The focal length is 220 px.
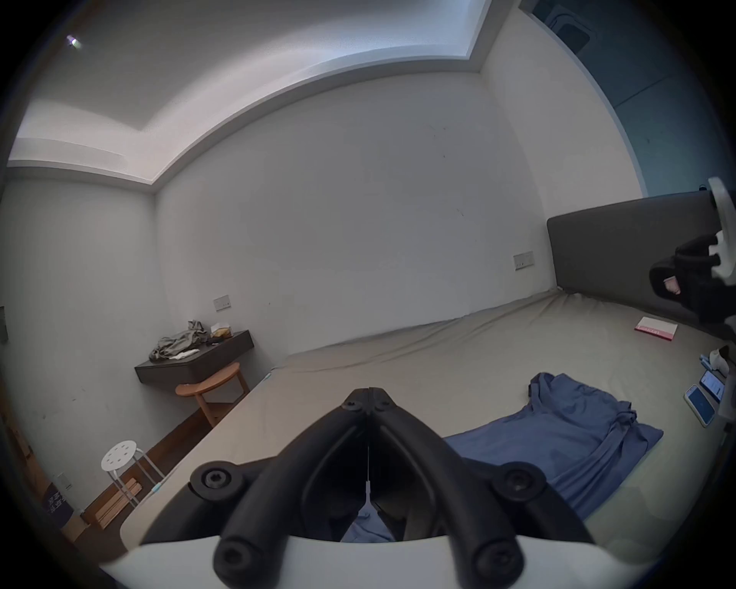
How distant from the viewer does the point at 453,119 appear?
1.120 metres

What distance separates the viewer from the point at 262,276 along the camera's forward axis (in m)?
1.391

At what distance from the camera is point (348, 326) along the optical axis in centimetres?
139.2

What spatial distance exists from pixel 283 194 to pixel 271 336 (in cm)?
99.2

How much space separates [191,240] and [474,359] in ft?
6.998

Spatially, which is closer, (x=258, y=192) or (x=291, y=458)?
(x=291, y=458)

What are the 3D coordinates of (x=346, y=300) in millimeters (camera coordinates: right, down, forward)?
(-137, 29, 1366)

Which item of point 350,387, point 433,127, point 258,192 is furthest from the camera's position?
point 258,192

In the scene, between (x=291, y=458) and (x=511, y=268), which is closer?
(x=291, y=458)

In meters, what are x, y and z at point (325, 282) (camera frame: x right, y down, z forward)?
(-0.274, -0.081, 1.362)

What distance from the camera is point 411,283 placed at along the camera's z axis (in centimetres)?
131.6

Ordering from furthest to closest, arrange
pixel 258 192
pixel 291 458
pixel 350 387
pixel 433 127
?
pixel 258 192, pixel 433 127, pixel 350 387, pixel 291 458

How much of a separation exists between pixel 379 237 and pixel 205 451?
1.375 metres

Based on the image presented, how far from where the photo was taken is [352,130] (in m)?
1.195

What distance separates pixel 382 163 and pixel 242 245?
1.113 m

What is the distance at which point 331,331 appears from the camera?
4.615 ft

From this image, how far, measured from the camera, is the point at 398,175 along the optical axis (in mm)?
1225

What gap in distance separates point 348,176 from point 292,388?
1263 millimetres

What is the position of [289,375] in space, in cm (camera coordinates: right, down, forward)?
(-43.4, 44.1, 110.5)

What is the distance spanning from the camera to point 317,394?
0.843 m

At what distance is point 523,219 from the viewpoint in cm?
118.5

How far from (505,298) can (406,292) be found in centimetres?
68.0

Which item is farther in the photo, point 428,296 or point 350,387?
point 428,296
